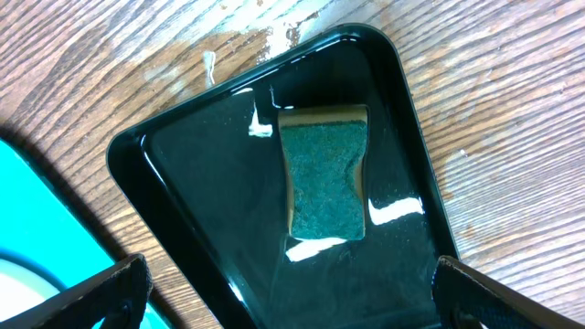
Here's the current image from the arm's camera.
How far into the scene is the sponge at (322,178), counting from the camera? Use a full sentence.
The estimated depth of the sponge at (322,178) from the camera is 0.193 meters.

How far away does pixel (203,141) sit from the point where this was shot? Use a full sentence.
Seen from the camera, pixel (203,141) lies at a depth of 0.219 meters.

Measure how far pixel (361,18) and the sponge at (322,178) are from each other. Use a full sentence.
In the real scene, pixel (361,18) and the sponge at (322,178) are separated by 0.103 meters, point to point.

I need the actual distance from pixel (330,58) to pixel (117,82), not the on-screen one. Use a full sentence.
Measured point to point, pixel (330,58) and pixel (117,82) are 0.150 meters apart.

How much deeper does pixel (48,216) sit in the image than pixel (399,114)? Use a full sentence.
The front-to-back separation from pixel (399,114) back to pixel (48,216) is 0.062 meters.

